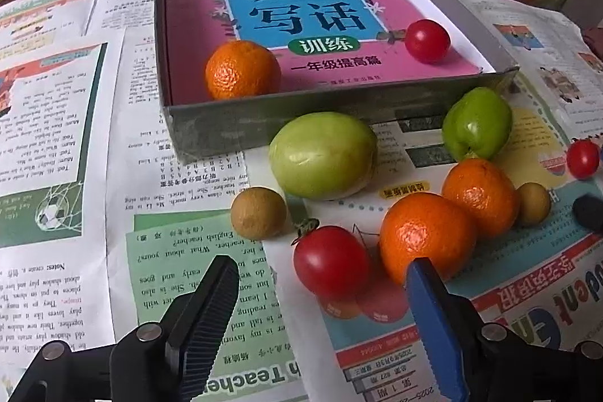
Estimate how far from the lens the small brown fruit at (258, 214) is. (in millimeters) 143 millimeters
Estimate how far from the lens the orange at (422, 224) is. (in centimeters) 13.5 centimeters
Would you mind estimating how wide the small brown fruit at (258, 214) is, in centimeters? 2.4 centimeters
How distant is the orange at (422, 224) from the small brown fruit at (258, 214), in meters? 0.067 meters
